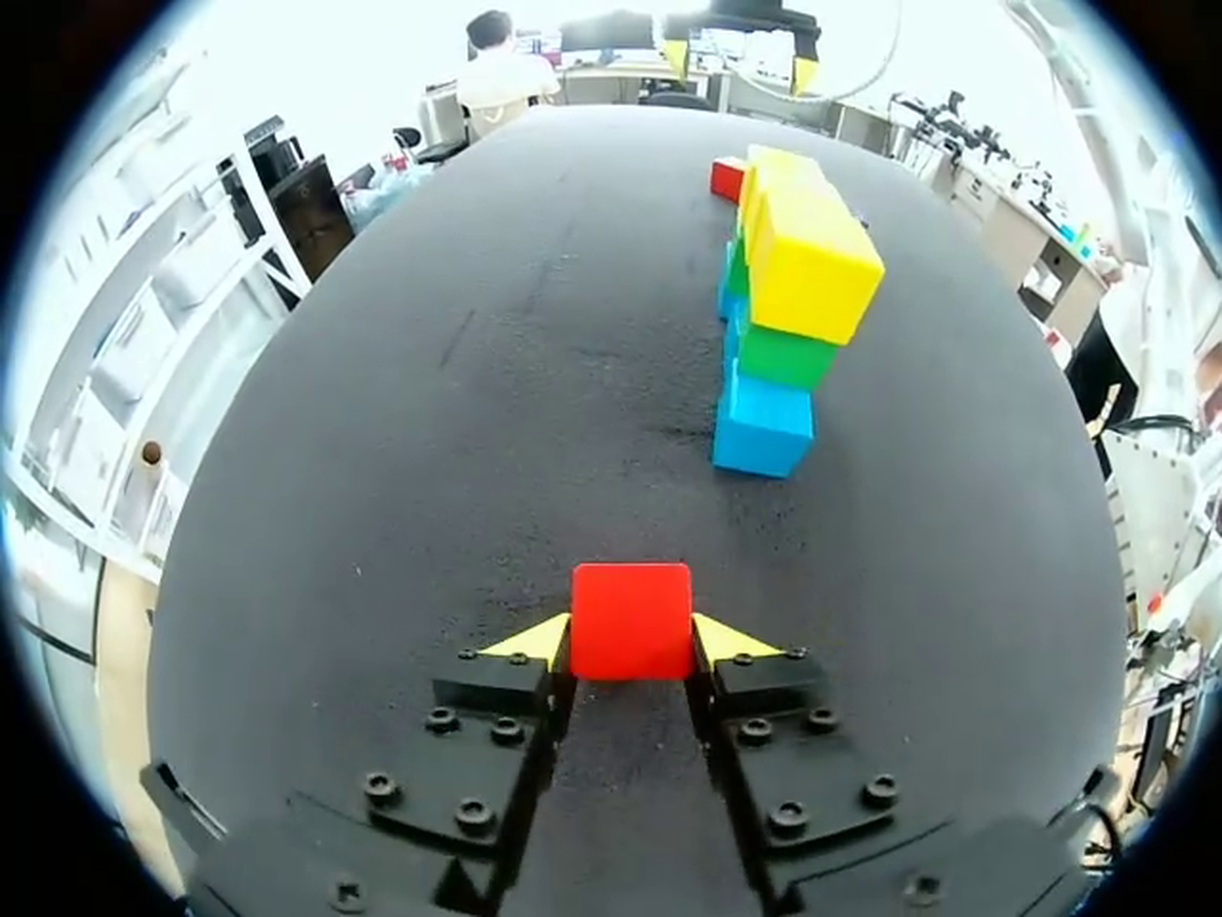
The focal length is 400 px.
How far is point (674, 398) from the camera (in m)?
0.171
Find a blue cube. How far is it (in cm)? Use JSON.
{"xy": [766, 419], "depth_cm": 13.0}
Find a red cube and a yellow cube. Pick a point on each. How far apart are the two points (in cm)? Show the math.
Red cube: at (631, 631), depth ≈ 9.5 cm
Yellow cube: at (812, 258), depth ≈ 8.4 cm
Gap in the image plane ≈ 10.4 cm
Depth gap = 9.5 − 8.4 = 1.1 cm
Straight-line distance = √(gap in the image plane² + depth gap²) = √(10.4² + 1.1²) = 10.5 cm
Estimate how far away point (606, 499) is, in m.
0.149
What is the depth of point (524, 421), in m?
0.165
